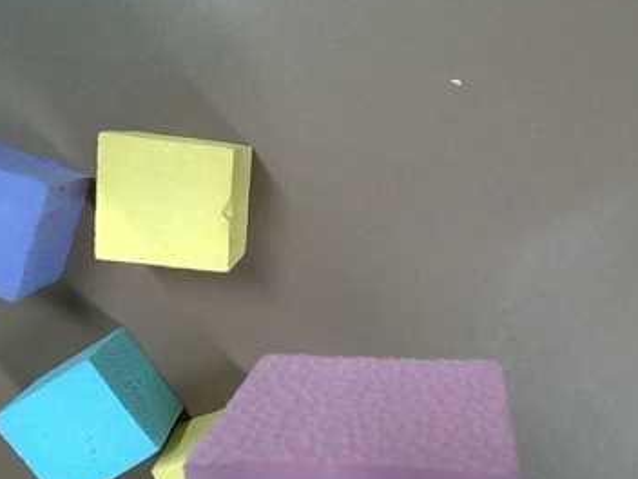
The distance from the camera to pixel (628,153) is 383 millimetres.
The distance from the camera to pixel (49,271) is 382 millimetres.
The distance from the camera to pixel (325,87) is 386 millimetres.
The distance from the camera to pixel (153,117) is 393 millimetres.
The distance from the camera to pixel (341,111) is 388 millimetres.
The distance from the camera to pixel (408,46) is 381 millimetres.
